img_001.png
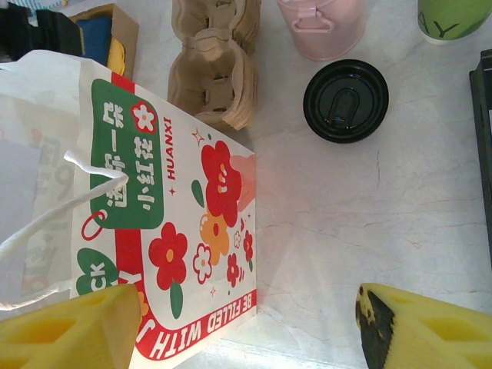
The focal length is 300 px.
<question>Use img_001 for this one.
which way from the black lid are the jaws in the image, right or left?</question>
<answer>left</answer>
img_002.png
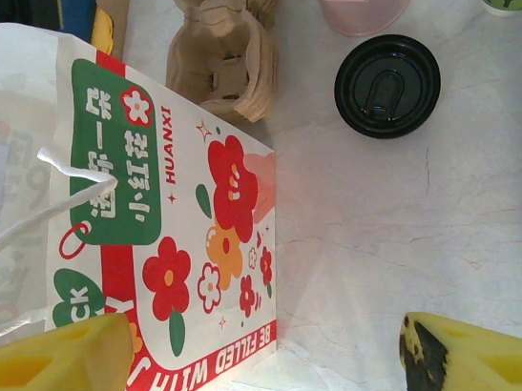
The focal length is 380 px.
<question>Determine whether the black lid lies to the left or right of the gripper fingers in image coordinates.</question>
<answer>right</answer>
